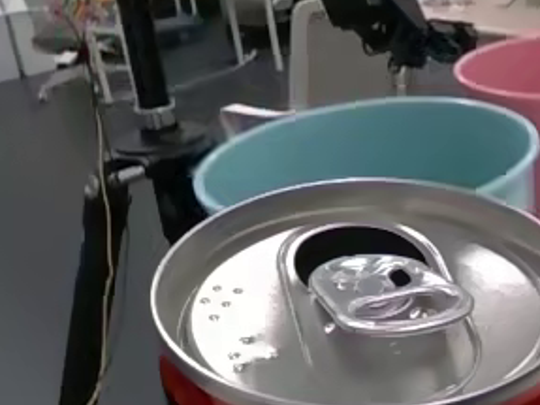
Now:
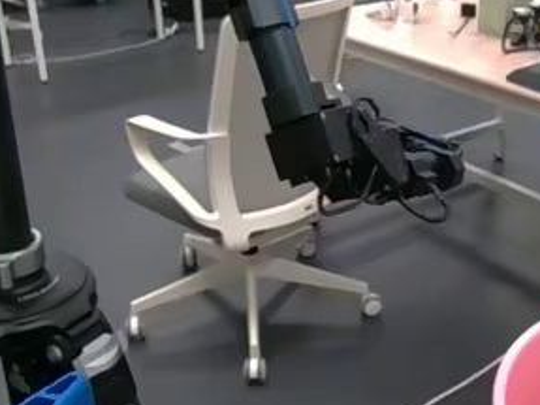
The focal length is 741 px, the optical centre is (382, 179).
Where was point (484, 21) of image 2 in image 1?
out of view
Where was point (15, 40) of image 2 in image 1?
[114, 81]
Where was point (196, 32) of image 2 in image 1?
[274, 56]
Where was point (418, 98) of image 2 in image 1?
hidden
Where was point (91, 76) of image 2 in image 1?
[183, 104]
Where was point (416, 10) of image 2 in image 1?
out of view
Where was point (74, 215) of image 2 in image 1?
hidden
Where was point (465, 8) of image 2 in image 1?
out of view
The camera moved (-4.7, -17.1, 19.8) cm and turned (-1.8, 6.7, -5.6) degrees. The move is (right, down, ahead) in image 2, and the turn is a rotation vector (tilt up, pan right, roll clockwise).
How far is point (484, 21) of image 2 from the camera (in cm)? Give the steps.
Same point in image 1: out of view, so can't triangulate
Depth by eye ≈ 220.6 cm
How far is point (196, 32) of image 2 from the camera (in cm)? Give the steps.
Same point in image 1: (274, 56)
Lens distortion: small
With the camera's turn undone = (274, 56) rotated by (1.8, -6.7, 5.6) degrees = (197, 14)
Disparity in y = 14 - 32 = -18 px
Pixels from centre = 14 - 179 = -165 px
Depth = (focal length × move down - pixels from centre × move ahead) / disparity = (741 × (-17.1) - (-165) × 19.8) / (-18) = (-12671.1 - (-3267)) / (-18) = -9404.1 / (-18) = 522.5 cm
